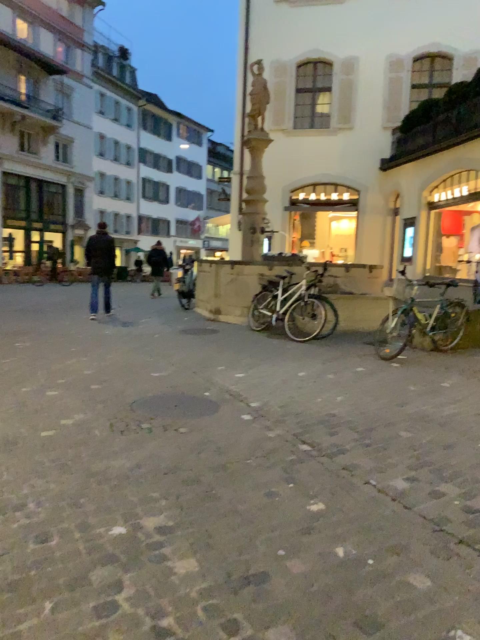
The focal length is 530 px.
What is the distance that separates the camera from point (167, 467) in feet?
10.4

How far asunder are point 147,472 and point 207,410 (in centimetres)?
134

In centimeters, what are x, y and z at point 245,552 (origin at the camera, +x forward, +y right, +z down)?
(229, 3, 104)

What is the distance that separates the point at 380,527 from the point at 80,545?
1.40 metres

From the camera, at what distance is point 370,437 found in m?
3.83

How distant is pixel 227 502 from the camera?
276 cm

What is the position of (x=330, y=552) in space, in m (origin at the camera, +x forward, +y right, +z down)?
(2.33, 0.40, 1.06)

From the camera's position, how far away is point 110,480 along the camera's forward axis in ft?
9.65

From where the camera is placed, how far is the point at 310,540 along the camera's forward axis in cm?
243

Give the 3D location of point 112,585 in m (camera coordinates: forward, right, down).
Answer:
(2.03, -0.49, 1.04)

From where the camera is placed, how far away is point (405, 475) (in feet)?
10.5

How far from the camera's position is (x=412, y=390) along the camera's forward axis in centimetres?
498

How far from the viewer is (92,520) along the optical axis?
2500mm

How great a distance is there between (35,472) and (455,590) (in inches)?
87.0

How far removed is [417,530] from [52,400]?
3039 millimetres

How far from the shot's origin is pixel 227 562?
221 cm

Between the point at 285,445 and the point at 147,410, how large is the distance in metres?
1.24
